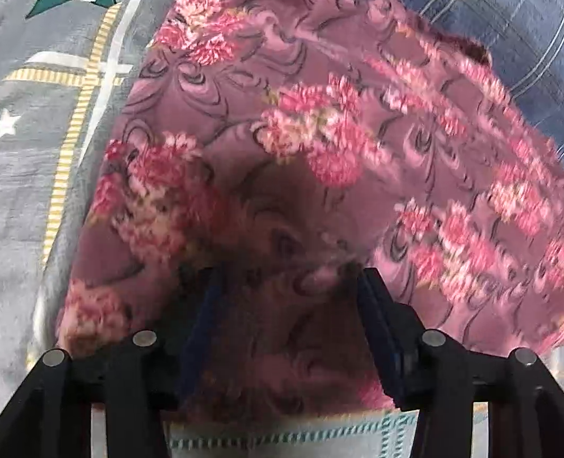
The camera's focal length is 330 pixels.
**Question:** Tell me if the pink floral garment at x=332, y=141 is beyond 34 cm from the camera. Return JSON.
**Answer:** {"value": false}

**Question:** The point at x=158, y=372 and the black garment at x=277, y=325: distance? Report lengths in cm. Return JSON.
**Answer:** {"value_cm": null}

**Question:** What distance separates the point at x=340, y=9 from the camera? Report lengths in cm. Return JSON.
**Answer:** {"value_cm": 16.6}

